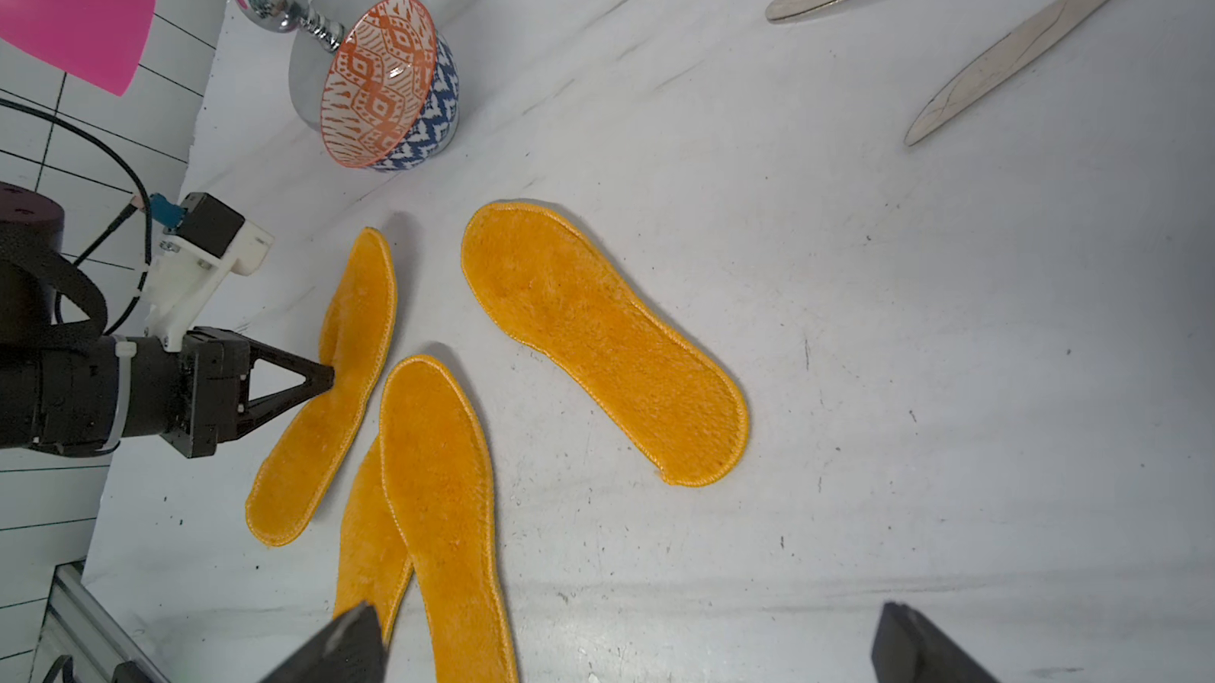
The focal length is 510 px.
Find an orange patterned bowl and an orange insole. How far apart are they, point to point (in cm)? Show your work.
Orange patterned bowl: at (388, 101), depth ≈ 40.3 cm
Orange insole: at (546, 285), depth ≈ 32.5 cm
Difference across the image ≈ 19.8 cm
Depth difference = 40.3 - 32.5 = 7.8 cm
Total distance = √(difference across the image² + depth difference²) = √(19.8² + 7.8²) = 21.3 cm
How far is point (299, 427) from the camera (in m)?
0.42
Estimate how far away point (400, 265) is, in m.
0.40
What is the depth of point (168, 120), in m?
0.63
